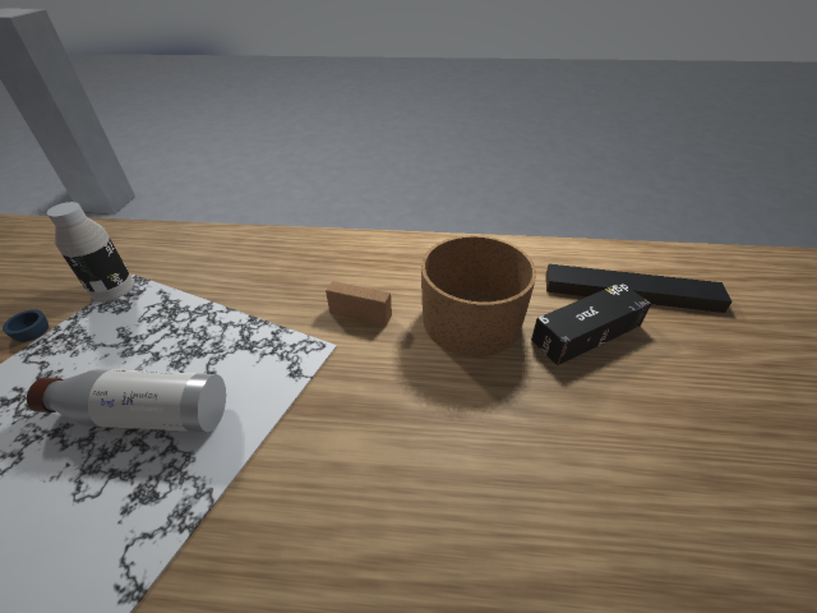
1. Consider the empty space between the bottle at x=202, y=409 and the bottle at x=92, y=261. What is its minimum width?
5.6 inches
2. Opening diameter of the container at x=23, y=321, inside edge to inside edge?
1.1 inches
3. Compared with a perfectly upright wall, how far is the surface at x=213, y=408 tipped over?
0°
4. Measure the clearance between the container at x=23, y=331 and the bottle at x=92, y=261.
1.8 inches
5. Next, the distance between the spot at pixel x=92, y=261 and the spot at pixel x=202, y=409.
10.1 inches
